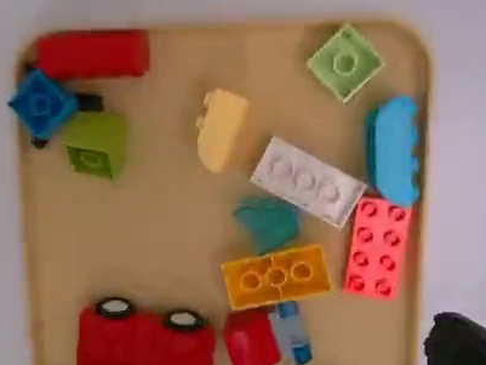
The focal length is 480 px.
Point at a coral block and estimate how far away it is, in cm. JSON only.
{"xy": [378, 246], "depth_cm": 28.8}
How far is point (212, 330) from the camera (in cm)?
31.4
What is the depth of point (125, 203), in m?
0.322
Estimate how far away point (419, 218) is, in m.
0.291
